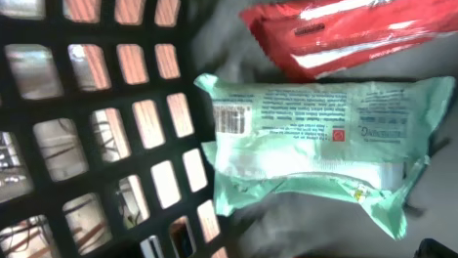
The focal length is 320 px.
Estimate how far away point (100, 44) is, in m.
0.152
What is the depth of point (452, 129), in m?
0.151
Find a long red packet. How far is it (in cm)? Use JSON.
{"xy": [321, 34], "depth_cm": 15.7}
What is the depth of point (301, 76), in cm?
17.4
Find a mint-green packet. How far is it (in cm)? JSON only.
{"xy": [321, 140], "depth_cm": 15.1}
